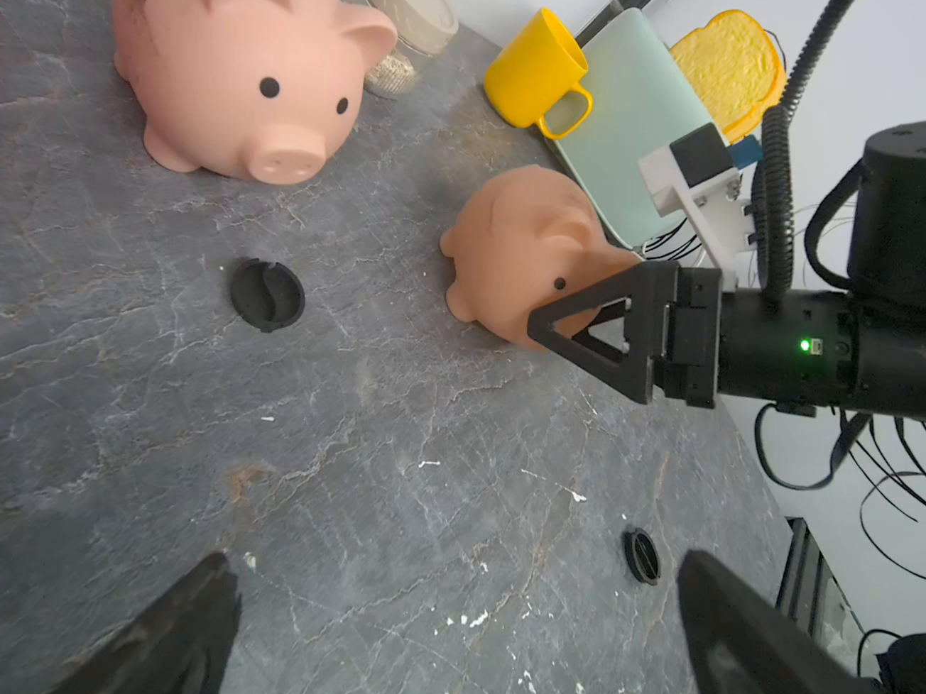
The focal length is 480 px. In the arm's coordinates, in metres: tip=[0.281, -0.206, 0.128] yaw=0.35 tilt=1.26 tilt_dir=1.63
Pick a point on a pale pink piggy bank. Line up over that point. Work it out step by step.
Pale pink piggy bank: at (244, 58)
Spot straight below the gripper: (221, 624)
Offset right in the picture ≈ -0.071 m (as if seen from straight overhead; perspective puts the point's pixel right of the landing spot)
Offset up in the picture ≈ 0.163 m
Picture right, in the arm's axes = (cos(yaw), sin(yaw)) = (cos(0.35), sin(0.35)) = (0.939, 0.343)
Picture up, in the arm's axes = (-sin(yaw), cos(yaw)) = (-0.343, 0.939)
Move = offset right × picture right + offset up × picture up = -0.071 × (0.939, 0.343) + 0.163 × (-0.343, 0.939) = (-0.123, 0.129) m
Goal = tip + move = (0.281, -0.206) + (-0.123, 0.129) = (0.158, -0.077) m
Distance to move = √((-0.123)² + 0.129²) = 0.178 m
Lined up before moving (within 0.02 m)? 0.178 ≥ 0.02, so no
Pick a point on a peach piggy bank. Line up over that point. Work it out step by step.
Peach piggy bank: at (528, 247)
Spot straight below the gripper: (221, 624)
Offset right in the picture ≈ 0.097 m
Offset up in the picture ≈ 0.175 m
Picture right, in the arm's axes = (cos(yaw), sin(yaw)) = (cos(0.35), sin(0.35)) = (0.939, 0.343)
Picture up, in the arm's axes = (-sin(yaw), cos(yaw)) = (-0.343, 0.939)
Move = offset right × picture right + offset up × picture up = 0.097 × (0.939, 0.343) + 0.175 × (-0.343, 0.939) = (0.031, 0.198) m
Goal = tip + move = (0.281, -0.206) + (0.031, 0.198) = (0.312, -0.008) m
Distance to move = √(0.031² + 0.198²) = 0.200 m
Lined up before moving (within 0.02 m)? 0.200 ≥ 0.02, so no
